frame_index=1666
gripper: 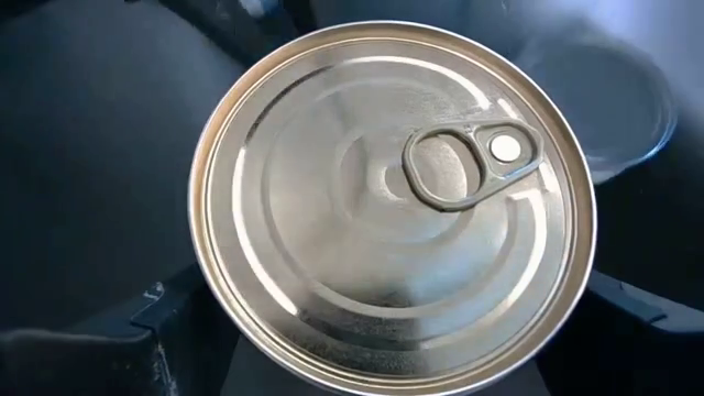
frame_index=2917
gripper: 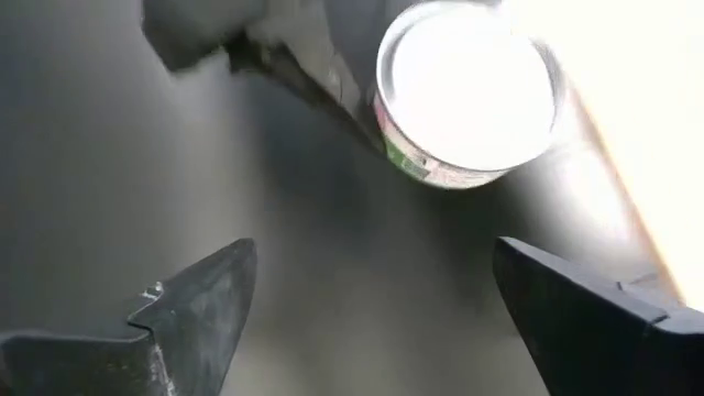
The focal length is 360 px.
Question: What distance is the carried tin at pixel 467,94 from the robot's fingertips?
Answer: About 9.0 cm.

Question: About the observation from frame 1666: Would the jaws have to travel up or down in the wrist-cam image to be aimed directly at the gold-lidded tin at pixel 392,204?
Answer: Up.

